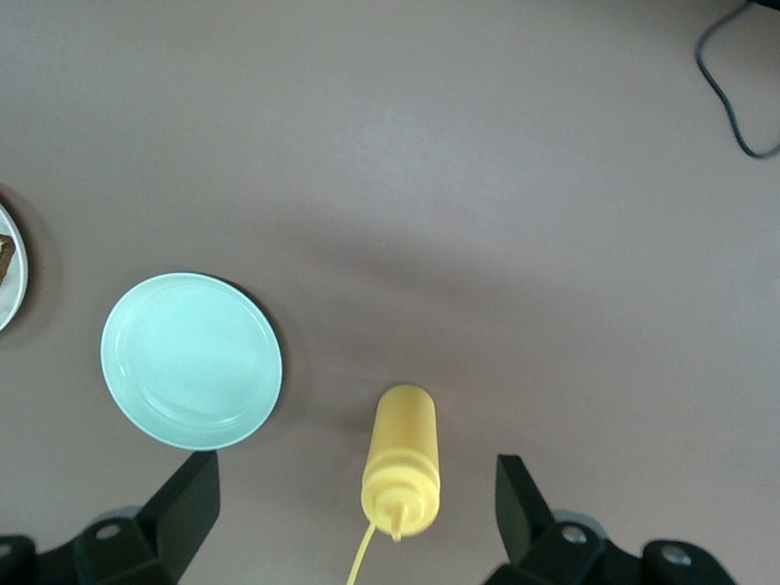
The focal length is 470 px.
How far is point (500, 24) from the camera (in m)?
0.45
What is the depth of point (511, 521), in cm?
12.8
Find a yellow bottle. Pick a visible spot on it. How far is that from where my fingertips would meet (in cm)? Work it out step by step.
Where the fingertips would meet: pixel (361, 466), depth ≈ 16.4 cm
Yellow bottle: pixel (401, 468), depth ≈ 36.4 cm
Ahead = object depth - fingertip depth = 36.4 - 16.4 = 20.0 cm
Right of the fingertips ≈ 1.7 cm
Down from the fingertips ≈ 7.5 cm
Distance = √(ahead² + right² + down²) = √(20.0² + 1.7² + 7.5²) = 21.4 cm
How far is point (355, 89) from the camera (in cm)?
46.6
